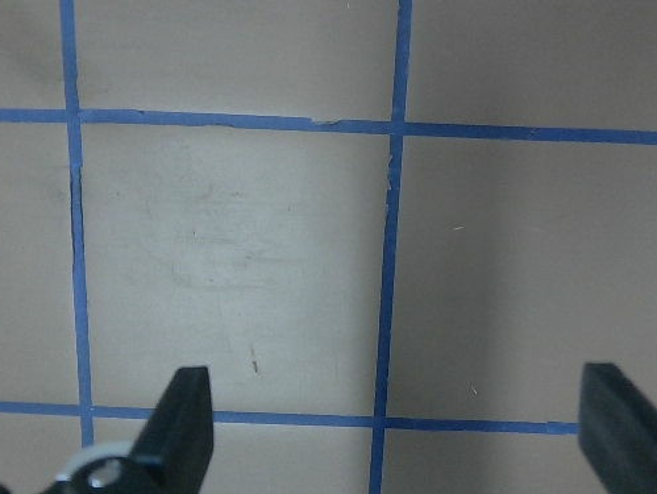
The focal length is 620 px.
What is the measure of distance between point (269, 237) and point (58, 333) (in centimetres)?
18.6

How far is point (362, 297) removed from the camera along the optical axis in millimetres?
481

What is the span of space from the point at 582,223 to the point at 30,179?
0.417m

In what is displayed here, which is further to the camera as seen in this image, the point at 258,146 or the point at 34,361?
the point at 34,361

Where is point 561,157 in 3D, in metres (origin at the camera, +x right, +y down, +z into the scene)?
(0.173, -0.067, 0.451)

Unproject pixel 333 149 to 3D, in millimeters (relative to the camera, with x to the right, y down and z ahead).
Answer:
(4, -72, 456)

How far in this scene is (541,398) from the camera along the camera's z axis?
49.6 centimetres

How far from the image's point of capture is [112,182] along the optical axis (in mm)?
467

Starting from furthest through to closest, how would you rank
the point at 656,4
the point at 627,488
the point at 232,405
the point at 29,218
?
1. the point at 232,405
2. the point at 29,218
3. the point at 656,4
4. the point at 627,488

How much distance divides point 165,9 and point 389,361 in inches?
12.29

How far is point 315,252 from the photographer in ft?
1.556

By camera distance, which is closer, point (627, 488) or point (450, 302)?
point (627, 488)

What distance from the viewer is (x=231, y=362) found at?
0.498m

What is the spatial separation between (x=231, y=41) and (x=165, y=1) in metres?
0.053

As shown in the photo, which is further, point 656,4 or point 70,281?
point 70,281

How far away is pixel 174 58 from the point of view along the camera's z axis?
0.444 metres

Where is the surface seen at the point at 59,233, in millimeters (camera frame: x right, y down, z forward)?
(-205, -10, 477)

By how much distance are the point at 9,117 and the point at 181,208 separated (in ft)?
0.458

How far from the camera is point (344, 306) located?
484 millimetres

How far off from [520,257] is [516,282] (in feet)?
0.066

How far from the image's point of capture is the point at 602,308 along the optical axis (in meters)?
0.477

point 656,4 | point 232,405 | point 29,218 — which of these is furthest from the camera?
point 232,405

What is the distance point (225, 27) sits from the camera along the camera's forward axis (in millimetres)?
438
